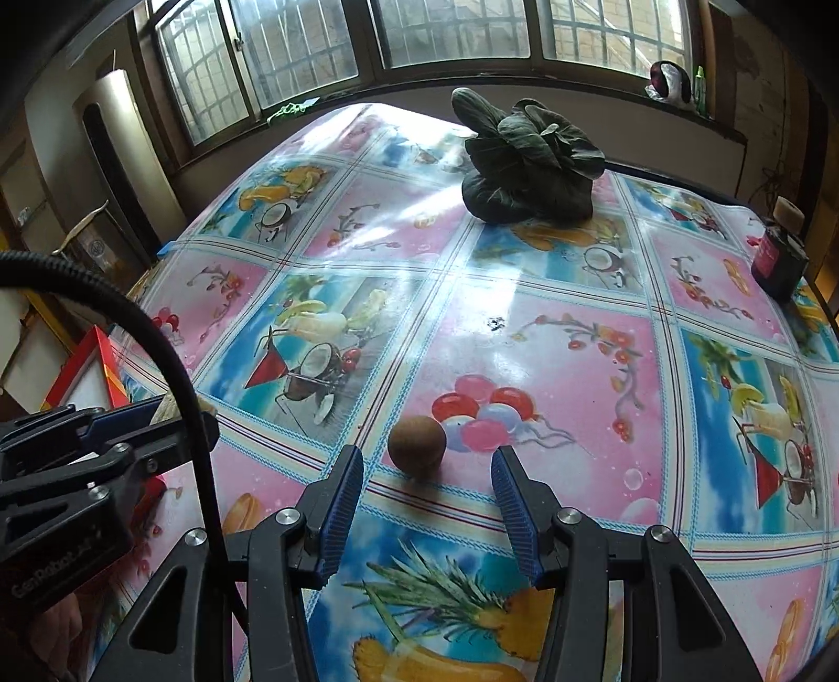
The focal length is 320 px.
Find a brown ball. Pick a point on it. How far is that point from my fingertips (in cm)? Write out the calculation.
Where the fingertips would meet: pixel (425, 462), depth ≈ 12.9 cm
Brown ball: pixel (418, 439), depth ≈ 11.8 cm
Ahead = object depth − fingertip depth = 11.8 − 12.9 = -1.1 cm
Right of the fingertips ≈ -0.3 cm
Down from the fingertips ≈ -1.2 cm
Straight-line distance = √(ahead² + right² + down²) = √((-1.1)² + (-0.3)² + (-1.2)²) = 1.7 cm
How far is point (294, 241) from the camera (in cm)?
26.6
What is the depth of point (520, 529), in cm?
8.1
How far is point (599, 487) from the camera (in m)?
0.115
